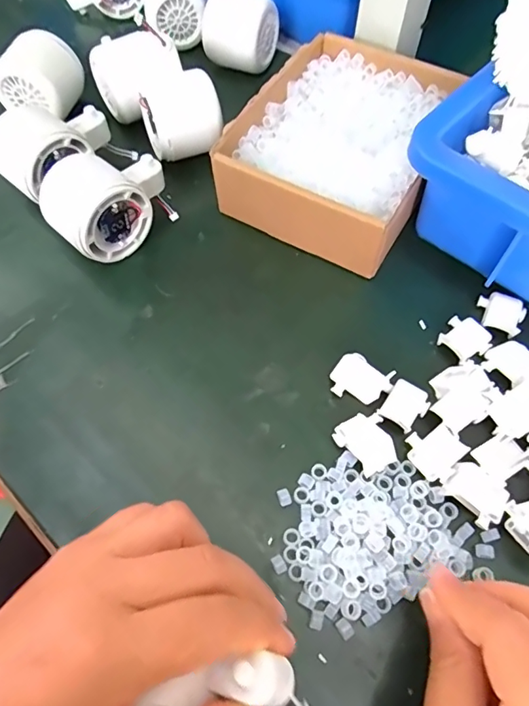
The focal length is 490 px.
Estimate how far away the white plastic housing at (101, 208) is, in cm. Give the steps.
Edges: (39, 190), (162, 190)
Real span ≈ 8.6 cm
Span in the image = 162 - 39 = 123 px
Distance from the camera = focal length · real span / span in the image = 490 · 8.6 / 123 = 34.3 cm
